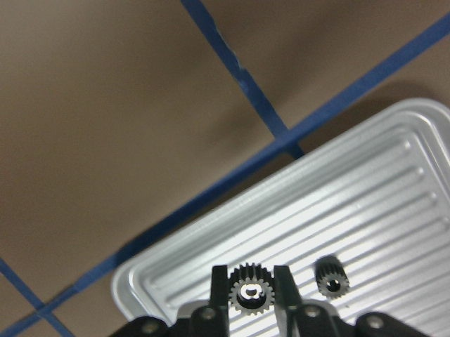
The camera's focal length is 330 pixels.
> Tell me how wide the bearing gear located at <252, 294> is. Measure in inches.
My estimate is 0.7 in.
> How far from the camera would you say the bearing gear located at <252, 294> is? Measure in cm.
The bearing gear located at <252, 294> sits about 14.8 cm away.
